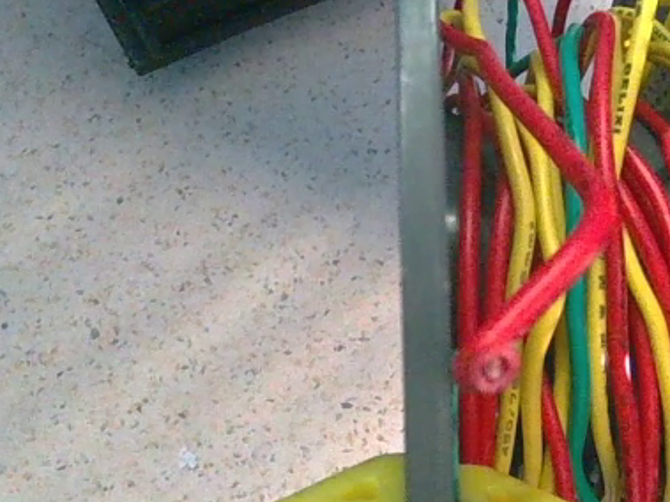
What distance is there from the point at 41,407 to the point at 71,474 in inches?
1.27

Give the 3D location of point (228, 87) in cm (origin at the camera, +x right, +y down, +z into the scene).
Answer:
(-5.2, -8.1, 35.2)

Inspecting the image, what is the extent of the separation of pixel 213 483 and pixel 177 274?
9.5 centimetres

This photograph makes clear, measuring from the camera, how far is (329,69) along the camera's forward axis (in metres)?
0.354

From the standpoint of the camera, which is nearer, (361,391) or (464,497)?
(464,497)

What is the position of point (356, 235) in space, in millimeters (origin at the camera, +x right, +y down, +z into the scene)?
(11, -7, 335)

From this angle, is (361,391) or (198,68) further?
(198,68)

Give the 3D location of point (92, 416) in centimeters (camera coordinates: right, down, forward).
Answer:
(-10.6, 7.3, 31.8)

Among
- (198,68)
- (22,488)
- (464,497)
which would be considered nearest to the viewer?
(464,497)

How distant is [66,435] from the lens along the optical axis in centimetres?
31.6

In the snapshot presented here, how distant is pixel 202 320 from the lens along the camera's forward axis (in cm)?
32.7

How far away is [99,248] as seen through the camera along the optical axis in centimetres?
33.4

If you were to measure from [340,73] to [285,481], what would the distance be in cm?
19.9

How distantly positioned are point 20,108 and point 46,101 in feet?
0.041

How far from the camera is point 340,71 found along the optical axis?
35.4cm

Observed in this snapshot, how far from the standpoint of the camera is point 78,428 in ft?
1.040

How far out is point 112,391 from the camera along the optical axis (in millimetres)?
320

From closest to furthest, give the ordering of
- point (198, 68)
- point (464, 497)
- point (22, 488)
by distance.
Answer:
point (464, 497)
point (22, 488)
point (198, 68)

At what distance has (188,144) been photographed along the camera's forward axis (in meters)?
0.345

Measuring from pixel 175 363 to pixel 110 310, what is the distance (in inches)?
1.52

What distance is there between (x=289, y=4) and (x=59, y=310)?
176mm

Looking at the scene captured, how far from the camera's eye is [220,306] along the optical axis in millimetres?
328
